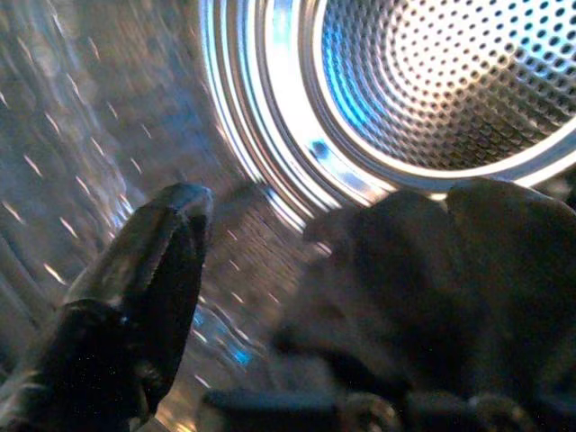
> Pick the farther one: the perforated steel drum @ (432, 73) or the dark garment @ (432, 271).
perforated steel drum
> From where the camera stands, is point (28, 122) or point (498, 121) closer?
point (28, 122)
> Which sits closer to the camera, point (187, 132) or point (518, 70), in this frame?
point (518, 70)
> Estimate how far from the lens point (473, 168) is. I need it in inches. Digits only.
17.3
> What is the depth value of point (251, 175) in inches? Digits only.
20.2
> Estimate the camera's range to point (91, 130). I need it in inches. Digits only.
14.5
